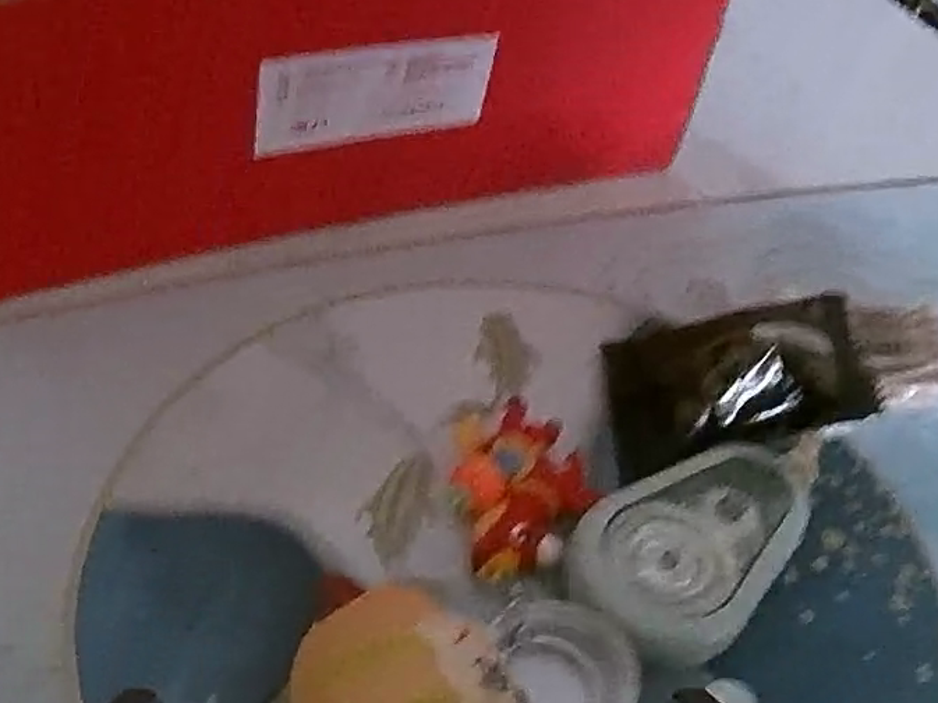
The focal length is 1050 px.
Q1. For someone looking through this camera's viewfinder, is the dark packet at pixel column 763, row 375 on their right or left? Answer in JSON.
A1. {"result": "right"}

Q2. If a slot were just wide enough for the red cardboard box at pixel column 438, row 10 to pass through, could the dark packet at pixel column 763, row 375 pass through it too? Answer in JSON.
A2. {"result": "yes"}

